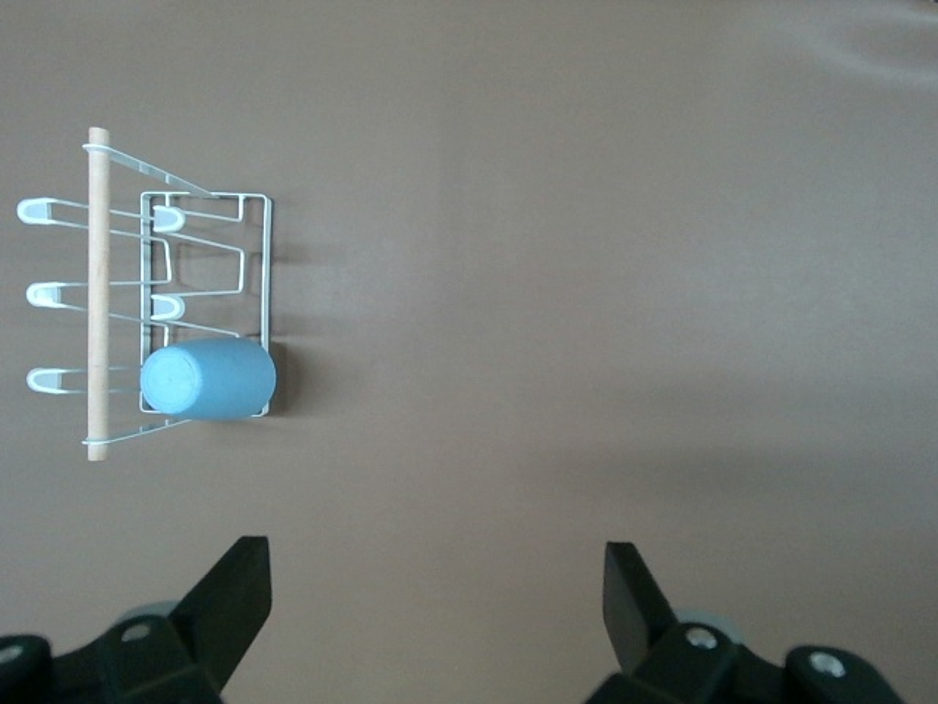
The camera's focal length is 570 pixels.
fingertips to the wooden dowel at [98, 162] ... 0.42 meters
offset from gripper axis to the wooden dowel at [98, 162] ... 0.27 meters to the left, 0.18 meters up
